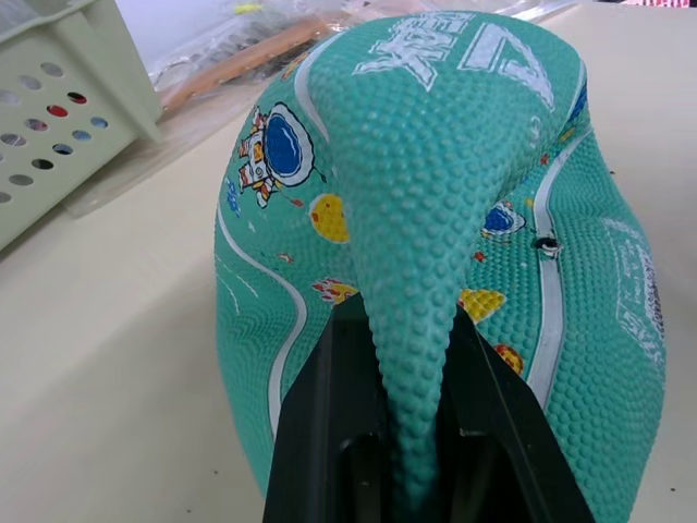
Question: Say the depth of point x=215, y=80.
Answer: Approximately 45.1 cm.

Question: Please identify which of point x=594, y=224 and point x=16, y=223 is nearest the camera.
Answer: Point x=594, y=224 is closer.

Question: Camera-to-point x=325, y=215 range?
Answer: Roughly 10.9 cm.

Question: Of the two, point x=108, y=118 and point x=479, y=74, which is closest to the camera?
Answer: Should be point x=479, y=74.

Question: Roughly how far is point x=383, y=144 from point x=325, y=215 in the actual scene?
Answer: They're about 4.2 cm apart.

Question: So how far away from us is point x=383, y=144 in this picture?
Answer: Approximately 7.0 cm.

